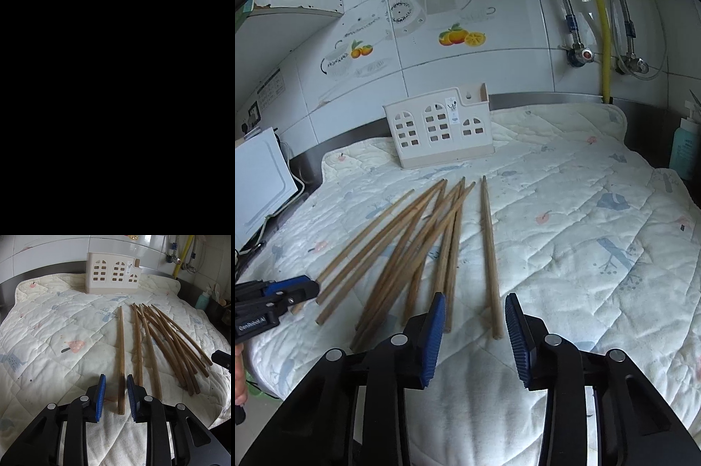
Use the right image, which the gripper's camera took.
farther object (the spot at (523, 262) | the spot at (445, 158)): The spot at (445, 158).
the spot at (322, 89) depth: 41.4 centimetres.
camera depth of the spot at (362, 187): 39.8 centimetres.
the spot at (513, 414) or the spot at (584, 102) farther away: The spot at (584, 102).
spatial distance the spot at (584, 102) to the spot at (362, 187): 49.6 centimetres.
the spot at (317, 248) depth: 25.9 centimetres.
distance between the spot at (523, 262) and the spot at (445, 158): 29.6 centimetres.
